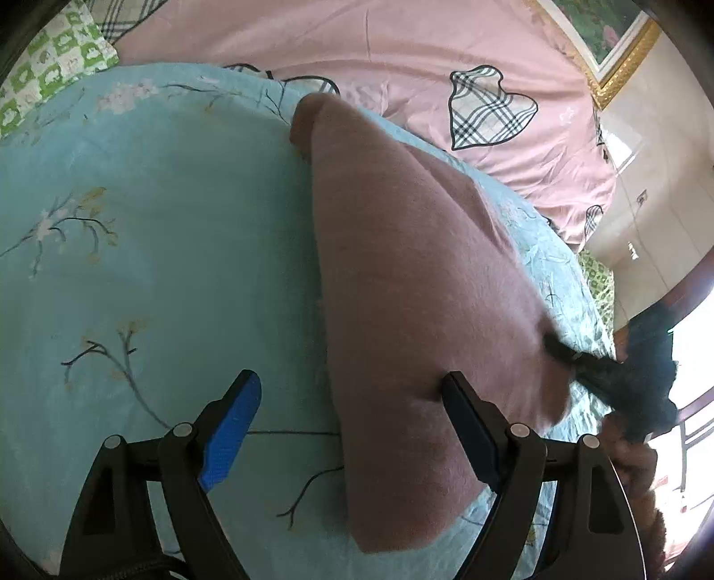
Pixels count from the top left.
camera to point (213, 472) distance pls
6.2 centimeters
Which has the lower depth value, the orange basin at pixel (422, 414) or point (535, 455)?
No orange basin in view, so I can't say.
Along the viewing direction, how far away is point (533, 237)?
42.0 centimeters
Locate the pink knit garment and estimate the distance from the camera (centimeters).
(415, 286), 12.7 centimeters
